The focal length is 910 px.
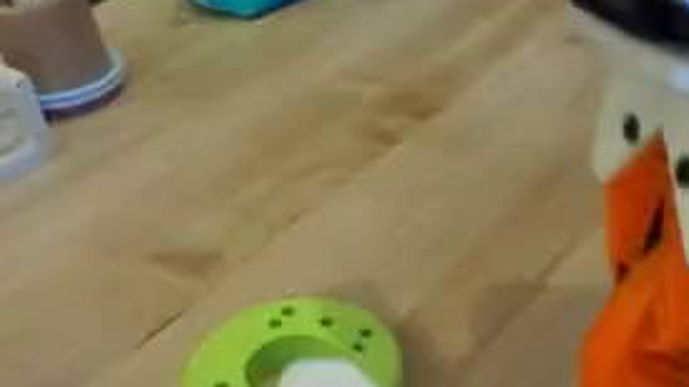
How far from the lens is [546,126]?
1.812ft

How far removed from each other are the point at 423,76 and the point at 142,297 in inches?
10.03

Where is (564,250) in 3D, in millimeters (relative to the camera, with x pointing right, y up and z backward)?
(111, -28, -454)

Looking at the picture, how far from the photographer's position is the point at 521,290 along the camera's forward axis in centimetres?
43.2

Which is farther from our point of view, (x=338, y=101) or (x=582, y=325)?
(x=338, y=101)

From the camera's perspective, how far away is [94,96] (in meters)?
0.61

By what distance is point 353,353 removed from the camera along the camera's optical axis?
38.3 centimetres

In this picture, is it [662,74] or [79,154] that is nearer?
[662,74]

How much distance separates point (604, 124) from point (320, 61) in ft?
1.19

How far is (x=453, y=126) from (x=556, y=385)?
22.2 cm

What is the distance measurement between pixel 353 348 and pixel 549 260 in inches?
4.71

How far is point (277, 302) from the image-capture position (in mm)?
414

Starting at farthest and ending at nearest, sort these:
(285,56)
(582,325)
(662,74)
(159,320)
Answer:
(285,56) → (159,320) → (582,325) → (662,74)

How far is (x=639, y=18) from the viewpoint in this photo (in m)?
0.23

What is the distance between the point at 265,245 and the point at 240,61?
8.40 inches

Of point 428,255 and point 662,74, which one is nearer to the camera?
point 662,74

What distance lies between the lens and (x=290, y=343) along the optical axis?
39.8cm

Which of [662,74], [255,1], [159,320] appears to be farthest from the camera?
[255,1]

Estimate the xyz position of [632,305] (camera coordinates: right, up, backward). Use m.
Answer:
(0.094, -0.036, -0.287)

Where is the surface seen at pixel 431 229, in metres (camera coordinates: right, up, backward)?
(0.046, -0.019, -0.479)

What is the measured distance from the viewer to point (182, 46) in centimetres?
68.3

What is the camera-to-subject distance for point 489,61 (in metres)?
0.63
